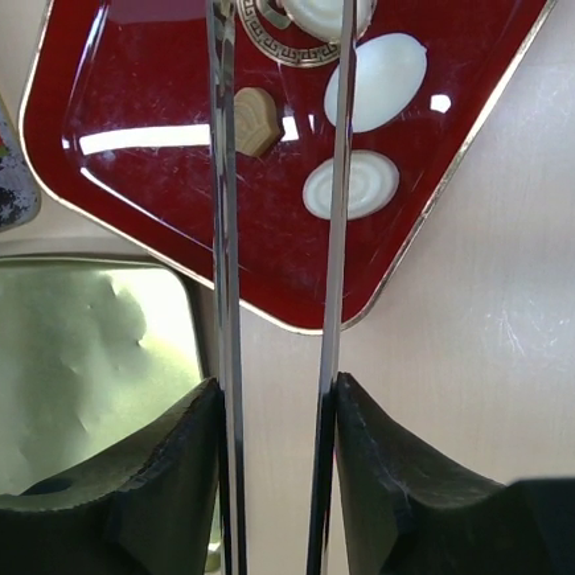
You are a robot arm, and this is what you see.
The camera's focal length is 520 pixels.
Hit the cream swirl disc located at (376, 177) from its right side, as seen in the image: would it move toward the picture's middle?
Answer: Yes.
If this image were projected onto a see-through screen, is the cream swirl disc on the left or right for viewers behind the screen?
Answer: Left.
